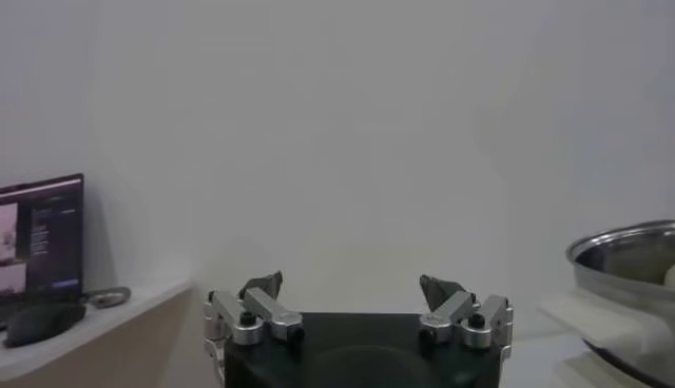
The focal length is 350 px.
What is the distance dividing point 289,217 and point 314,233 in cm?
5.8

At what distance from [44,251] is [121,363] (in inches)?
10.89

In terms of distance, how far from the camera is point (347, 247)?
0.656 meters

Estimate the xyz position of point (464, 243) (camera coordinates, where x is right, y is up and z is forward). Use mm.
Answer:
(226, -86, 625)

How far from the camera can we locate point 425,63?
0.625 m

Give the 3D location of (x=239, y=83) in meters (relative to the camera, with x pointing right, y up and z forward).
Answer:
(-0.194, 0.218, 0.675)

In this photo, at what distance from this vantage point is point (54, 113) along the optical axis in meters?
0.726

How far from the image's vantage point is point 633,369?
25.9 centimetres

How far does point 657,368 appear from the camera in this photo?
0.239m

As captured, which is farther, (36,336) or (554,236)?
(554,236)

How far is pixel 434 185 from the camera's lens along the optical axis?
24.77 inches

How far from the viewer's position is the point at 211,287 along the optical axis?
69.5 cm

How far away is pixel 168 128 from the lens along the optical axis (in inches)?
27.41

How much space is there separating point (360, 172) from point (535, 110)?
0.324m

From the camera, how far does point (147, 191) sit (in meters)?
0.706

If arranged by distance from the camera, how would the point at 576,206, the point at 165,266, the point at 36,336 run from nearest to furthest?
the point at 36,336 < the point at 576,206 < the point at 165,266

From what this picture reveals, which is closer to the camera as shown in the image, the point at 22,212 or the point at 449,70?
the point at 449,70

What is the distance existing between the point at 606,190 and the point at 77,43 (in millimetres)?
1057

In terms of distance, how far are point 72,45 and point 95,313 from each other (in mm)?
562

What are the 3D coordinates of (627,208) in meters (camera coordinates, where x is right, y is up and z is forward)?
(0.486, -0.021, 0.579)

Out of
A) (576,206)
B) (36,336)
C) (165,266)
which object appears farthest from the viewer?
(165,266)

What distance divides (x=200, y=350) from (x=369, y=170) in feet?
1.644
